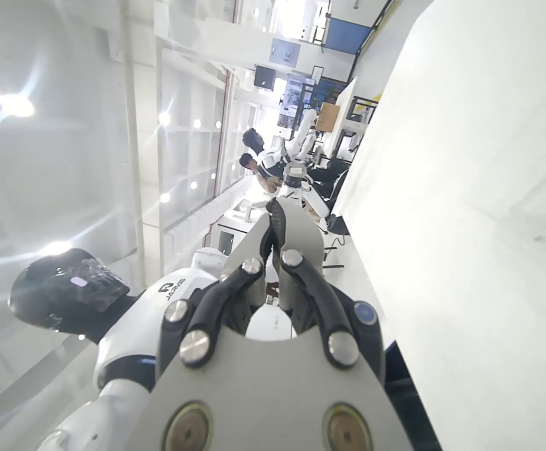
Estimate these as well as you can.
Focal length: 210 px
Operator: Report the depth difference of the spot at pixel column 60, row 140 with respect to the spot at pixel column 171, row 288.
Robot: 6.7 ft
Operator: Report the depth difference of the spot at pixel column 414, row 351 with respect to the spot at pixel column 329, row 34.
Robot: -12.3 ft
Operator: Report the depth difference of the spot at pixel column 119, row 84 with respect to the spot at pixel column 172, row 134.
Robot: -3.5 ft
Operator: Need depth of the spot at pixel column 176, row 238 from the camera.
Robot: 15.2 ft
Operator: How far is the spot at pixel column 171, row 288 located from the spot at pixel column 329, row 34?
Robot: 17.9 ft
